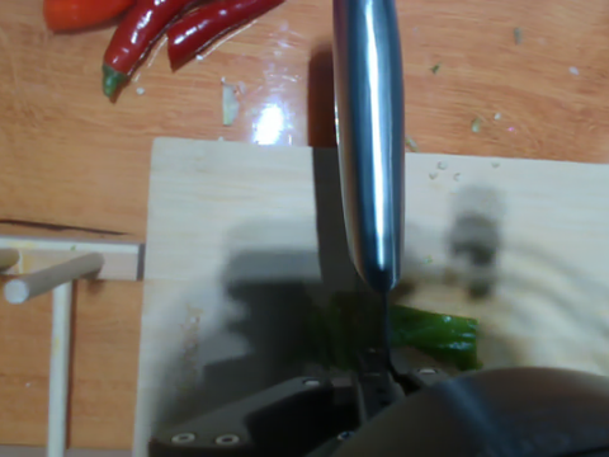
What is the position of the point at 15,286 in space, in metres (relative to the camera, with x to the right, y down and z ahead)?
(-0.099, 0.020, 0.194)

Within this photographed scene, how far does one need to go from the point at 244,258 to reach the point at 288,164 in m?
0.054

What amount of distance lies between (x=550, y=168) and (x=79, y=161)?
0.248 metres

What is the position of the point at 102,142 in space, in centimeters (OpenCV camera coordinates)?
(-10.9, -4.6, 30.6)

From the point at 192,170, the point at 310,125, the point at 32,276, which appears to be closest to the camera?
the point at 32,276

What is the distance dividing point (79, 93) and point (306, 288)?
0.525ft

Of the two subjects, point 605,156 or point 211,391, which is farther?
point 605,156

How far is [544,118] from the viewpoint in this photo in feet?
1.050

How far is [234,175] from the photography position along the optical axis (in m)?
0.293

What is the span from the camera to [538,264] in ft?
1.009

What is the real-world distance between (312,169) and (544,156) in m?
0.129

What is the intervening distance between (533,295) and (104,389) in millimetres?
236

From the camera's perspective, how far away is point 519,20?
0.317 m

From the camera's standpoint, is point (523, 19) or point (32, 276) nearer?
point (32, 276)

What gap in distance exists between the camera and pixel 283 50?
1.015 ft

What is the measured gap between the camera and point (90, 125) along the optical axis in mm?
305

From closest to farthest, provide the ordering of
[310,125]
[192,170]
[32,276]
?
[32,276]
[192,170]
[310,125]

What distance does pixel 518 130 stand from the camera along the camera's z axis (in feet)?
1.047

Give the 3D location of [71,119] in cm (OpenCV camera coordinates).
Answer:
(-12.5, -5.8, 30.4)

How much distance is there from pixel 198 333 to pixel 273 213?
0.073 metres

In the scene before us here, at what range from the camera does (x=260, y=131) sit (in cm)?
31.0

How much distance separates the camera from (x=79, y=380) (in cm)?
31.0

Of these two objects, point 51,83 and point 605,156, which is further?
point 605,156
